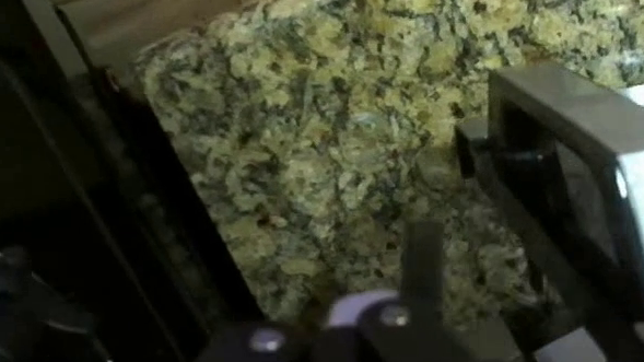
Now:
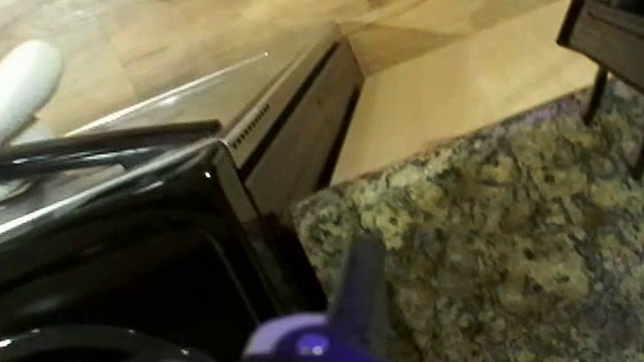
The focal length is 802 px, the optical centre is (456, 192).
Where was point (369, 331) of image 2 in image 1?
on the gripper
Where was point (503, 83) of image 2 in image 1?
out of view
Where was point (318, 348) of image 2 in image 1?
on the gripper
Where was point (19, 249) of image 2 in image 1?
out of view
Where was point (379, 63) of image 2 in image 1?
out of view
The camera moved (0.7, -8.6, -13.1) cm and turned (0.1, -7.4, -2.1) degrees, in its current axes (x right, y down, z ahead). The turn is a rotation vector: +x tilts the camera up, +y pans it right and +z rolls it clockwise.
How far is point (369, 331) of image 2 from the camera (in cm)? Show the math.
Match in image 1: it moves with the camera, so can't triangulate
Estimated depth ≈ 12.7 cm
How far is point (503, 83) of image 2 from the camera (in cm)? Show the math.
Match in image 1: out of view, so can't triangulate
Estimated depth ≈ 78.1 cm
